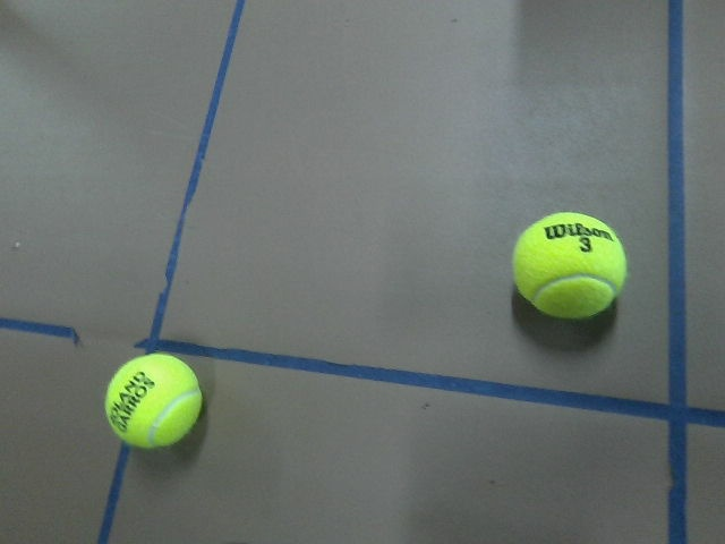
<question>Which lies at a shorter distance from the camera: pixel <23, 254> or pixel <124, 413>? Tell me briefly.</question>
<answer>Closer: pixel <124, 413></answer>
<question>distance from camera to pixel <500, 183>? Tell me briefly.</question>
<answer>Looks like 40.7 cm.</answer>
<question>If I'm looking through this camera, how far away is pixel <624, 198>? Answer in a sentence.</question>
<answer>Its depth is about 37.8 cm.</answer>
<question>Does pixel <304, 309> lie beyond 73 cm of the camera? (yes/no)</question>
<answer>no</answer>
<question>how far away is pixel <459, 162> from the camera in this shot
Tell me briefly.</question>
<answer>Looks like 42.2 cm.</answer>
<question>what is distance of pixel <512, 356> to the camera
Answer in a sentence.</question>
<answer>Pixel <512, 356> sits about 36.9 cm away.</answer>
<question>Using depth, how far is pixel <500, 183> from pixel <124, 413>? Tell me briefly.</question>
<answer>Approximately 32.6 cm.</answer>
